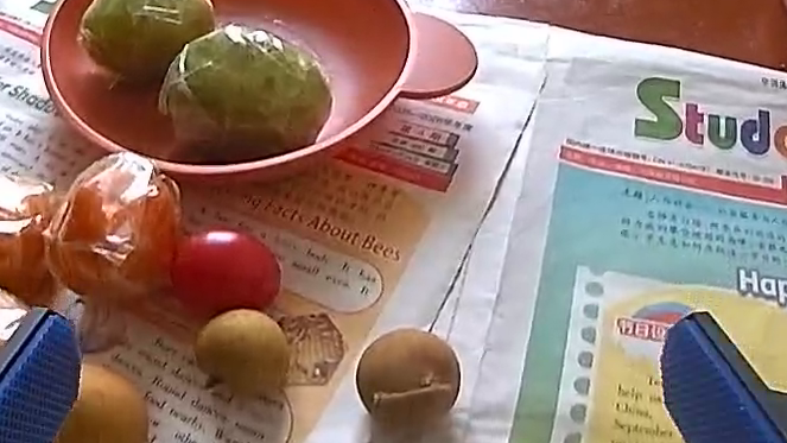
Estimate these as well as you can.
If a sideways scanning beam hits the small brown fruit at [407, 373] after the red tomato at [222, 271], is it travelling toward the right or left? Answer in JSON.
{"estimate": "right"}
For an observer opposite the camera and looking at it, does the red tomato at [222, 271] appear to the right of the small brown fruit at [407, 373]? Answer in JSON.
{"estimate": "yes"}
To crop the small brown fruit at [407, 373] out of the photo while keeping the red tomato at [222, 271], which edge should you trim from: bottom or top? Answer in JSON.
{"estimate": "bottom"}
